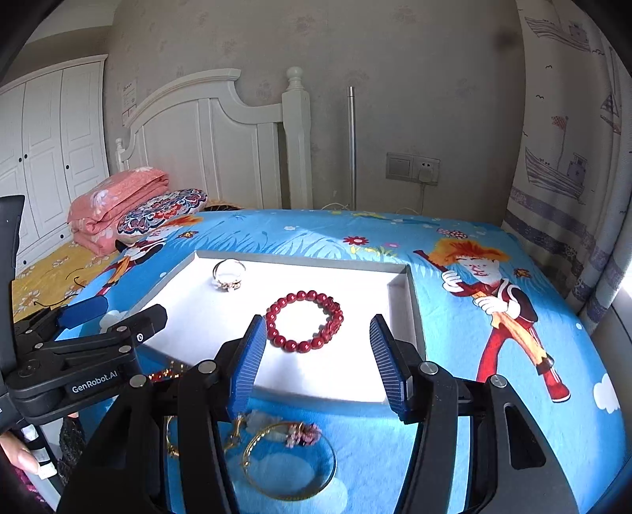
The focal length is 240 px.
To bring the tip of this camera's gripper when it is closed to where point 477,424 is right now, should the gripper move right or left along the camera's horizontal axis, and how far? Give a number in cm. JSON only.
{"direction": "right", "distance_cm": 5.4}

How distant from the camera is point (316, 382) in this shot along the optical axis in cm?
18.2

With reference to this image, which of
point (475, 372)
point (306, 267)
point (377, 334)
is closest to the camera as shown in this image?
point (377, 334)

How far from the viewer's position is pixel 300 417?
15.6cm

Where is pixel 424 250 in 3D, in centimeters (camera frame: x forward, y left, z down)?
(36.3, -16.9, -1.7)

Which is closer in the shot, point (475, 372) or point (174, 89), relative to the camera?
point (475, 372)

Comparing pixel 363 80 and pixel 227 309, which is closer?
pixel 227 309

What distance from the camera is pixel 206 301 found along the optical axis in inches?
10.72

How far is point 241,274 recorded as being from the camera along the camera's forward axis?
30.1 centimetres

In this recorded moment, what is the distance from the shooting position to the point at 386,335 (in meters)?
0.098

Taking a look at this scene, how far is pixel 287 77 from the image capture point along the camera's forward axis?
2.283ft

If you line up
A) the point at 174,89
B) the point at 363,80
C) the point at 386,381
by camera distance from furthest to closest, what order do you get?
the point at 174,89 → the point at 363,80 → the point at 386,381

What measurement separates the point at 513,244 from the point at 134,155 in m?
1.890

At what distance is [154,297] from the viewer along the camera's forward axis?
24.6cm

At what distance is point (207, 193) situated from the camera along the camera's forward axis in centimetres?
103.0

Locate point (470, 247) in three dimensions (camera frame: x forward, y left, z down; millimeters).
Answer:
(372, -270, -24)

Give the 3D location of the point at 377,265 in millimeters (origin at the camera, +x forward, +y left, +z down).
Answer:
(279, -70, 4)

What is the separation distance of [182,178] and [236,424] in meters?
1.233

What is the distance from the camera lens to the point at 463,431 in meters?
0.126

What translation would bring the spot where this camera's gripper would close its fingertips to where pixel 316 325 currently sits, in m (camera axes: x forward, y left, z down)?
(0.107, 0.002, 0.027)

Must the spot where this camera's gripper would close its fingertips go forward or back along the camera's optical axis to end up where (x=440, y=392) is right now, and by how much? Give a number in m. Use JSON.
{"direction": "back", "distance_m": 0.068}

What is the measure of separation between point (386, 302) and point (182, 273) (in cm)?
26.5

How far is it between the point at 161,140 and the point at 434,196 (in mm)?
1333

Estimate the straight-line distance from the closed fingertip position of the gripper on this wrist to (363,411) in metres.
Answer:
0.078

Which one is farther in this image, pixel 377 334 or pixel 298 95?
pixel 298 95

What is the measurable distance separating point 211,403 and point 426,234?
430 millimetres

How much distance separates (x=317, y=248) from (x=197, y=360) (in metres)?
0.245
